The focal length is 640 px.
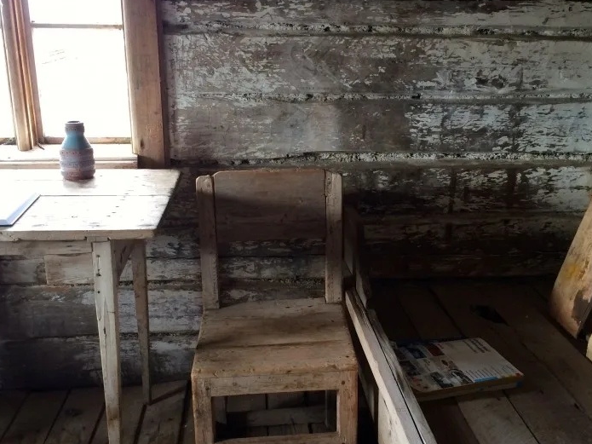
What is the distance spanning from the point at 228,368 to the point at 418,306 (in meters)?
0.80

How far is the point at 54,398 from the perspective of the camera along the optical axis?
257cm

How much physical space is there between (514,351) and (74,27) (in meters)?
1.85

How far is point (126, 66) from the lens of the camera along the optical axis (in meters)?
2.23

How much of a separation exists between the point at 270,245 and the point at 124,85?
2.60 ft

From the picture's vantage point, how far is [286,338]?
192 cm

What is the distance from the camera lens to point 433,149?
2.31 m

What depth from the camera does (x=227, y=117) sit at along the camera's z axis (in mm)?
2252

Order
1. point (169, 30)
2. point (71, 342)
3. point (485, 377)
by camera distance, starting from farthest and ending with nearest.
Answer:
1. point (71, 342)
2. point (169, 30)
3. point (485, 377)

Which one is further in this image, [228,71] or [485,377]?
[228,71]

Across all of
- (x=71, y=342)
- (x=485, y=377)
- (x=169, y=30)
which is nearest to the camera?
(x=485, y=377)

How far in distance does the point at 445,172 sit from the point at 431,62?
1.32 feet

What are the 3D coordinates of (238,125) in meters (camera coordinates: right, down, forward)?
(-0.20, -0.34, 2.27)

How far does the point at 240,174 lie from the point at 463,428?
100cm

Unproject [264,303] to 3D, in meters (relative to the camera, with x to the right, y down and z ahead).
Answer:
(-0.11, 0.28, 2.17)

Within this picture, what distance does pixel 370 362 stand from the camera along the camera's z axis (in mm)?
1779

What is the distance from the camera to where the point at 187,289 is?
8.17ft

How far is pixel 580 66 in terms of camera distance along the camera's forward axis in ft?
7.34

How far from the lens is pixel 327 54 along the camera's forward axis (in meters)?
2.19

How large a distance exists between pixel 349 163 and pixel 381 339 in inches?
29.2

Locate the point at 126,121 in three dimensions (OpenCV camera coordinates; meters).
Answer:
(-0.63, -0.38, 2.40)

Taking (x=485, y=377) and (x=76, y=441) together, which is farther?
(x=76, y=441)

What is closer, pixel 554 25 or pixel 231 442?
pixel 231 442
